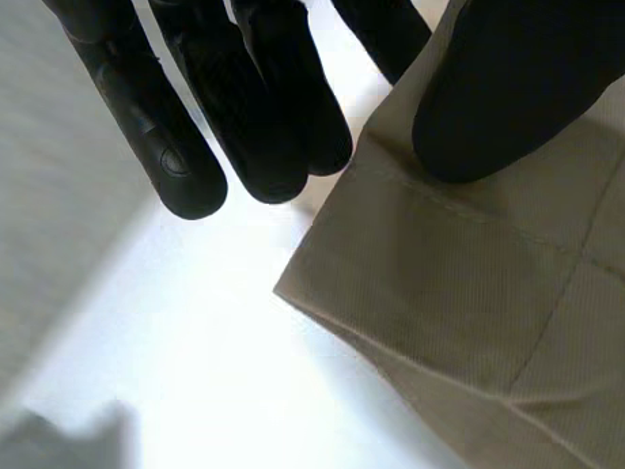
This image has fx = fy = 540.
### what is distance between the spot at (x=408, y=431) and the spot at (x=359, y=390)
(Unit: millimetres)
36 millimetres.

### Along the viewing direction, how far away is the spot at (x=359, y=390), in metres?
0.26 metres.

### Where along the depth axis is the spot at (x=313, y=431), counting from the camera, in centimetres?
27 centimetres.

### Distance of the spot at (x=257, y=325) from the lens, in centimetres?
35 centimetres.

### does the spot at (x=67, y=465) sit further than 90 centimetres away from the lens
No.

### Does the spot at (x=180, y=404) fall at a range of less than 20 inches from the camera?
Yes.

